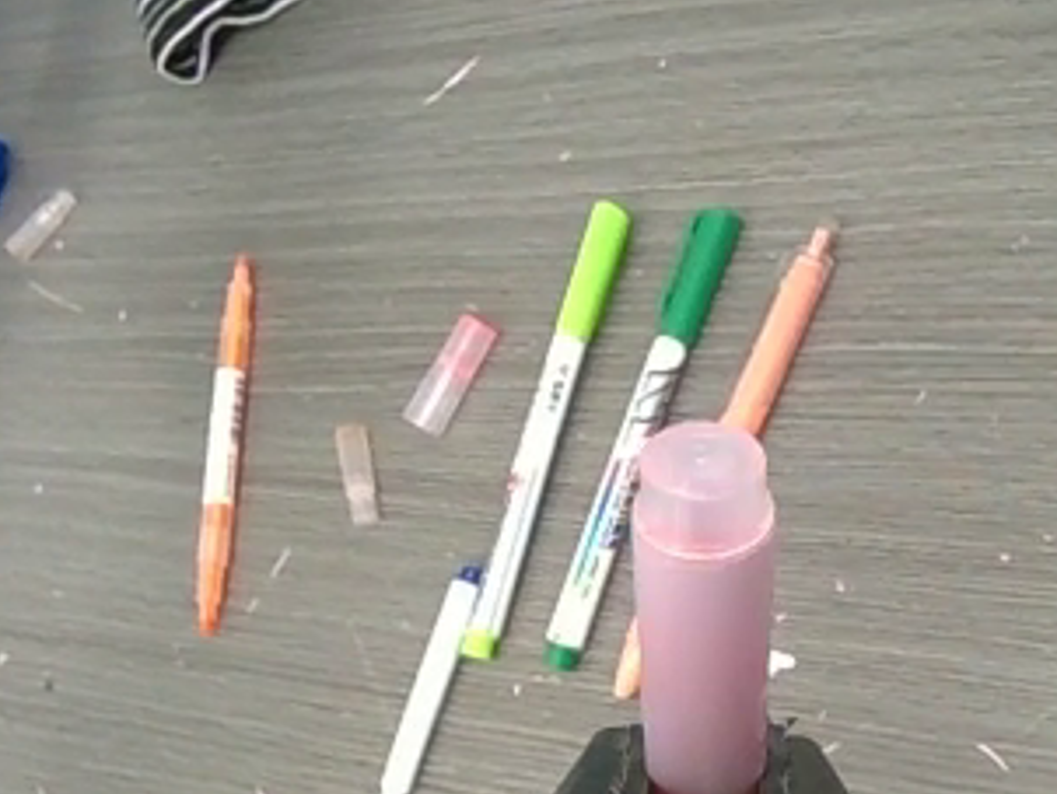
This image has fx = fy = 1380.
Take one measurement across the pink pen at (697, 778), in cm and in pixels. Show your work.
Real span ≈ 1.0 cm
Endpoints: (649, 778), (761, 778)
Apparent span = 761 - 649 = 112 px
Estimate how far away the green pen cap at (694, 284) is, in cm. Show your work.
Real span ≈ 3.9 cm
Endpoints: (675, 337), (721, 212)
Apparent span = sqrt((721 - 675)^2 + (337 - 212)^2) = 133 px
Depth = focal length * real span / apparent span = 1380 * 3.9 / 133 = 40.5 cm
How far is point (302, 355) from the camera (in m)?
0.472
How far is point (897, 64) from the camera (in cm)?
39.3
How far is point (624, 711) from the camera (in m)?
0.389
